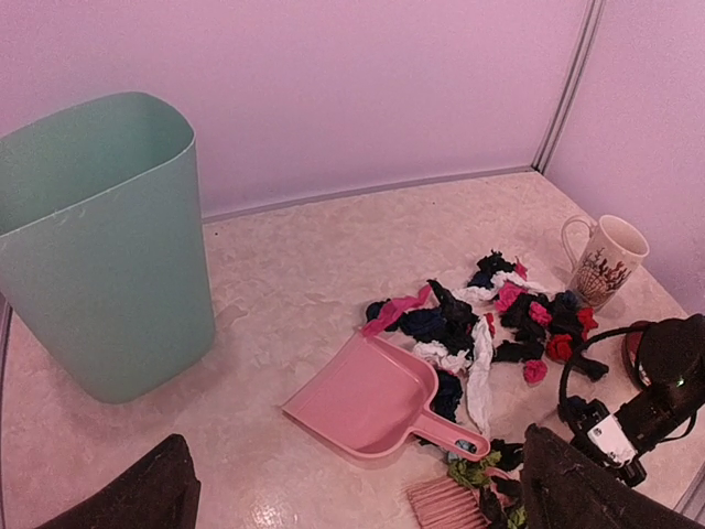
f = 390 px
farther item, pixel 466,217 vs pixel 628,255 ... pixel 466,217
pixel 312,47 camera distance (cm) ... 51
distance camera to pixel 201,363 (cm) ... 42
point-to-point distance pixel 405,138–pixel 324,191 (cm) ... 18
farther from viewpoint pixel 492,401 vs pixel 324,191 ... pixel 324,191
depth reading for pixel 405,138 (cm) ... 70
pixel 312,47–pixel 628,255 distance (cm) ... 54
